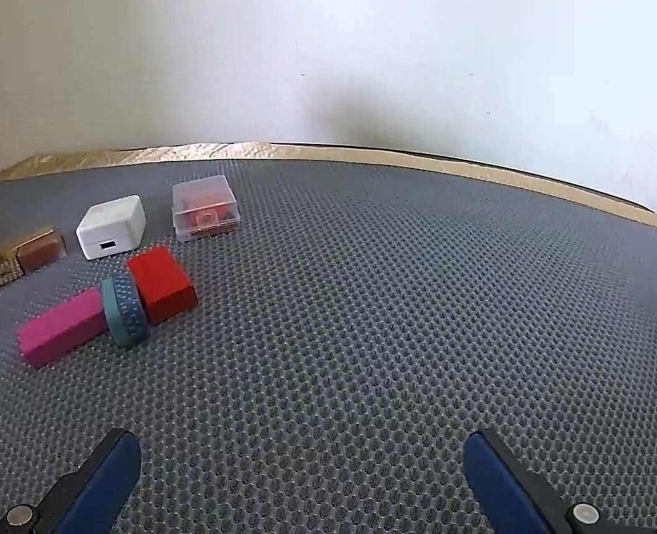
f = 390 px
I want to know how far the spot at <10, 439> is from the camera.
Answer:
118 mm
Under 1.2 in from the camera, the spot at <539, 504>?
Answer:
no
